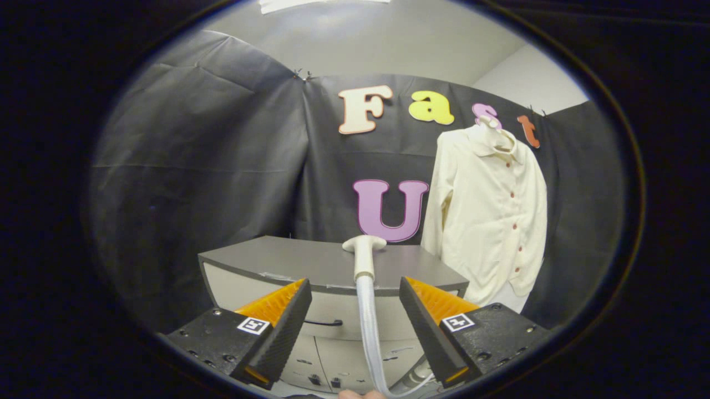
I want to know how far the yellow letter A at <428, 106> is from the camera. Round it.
Approximately 73 cm.
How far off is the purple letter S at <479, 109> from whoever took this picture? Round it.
I'd estimate 72 cm.
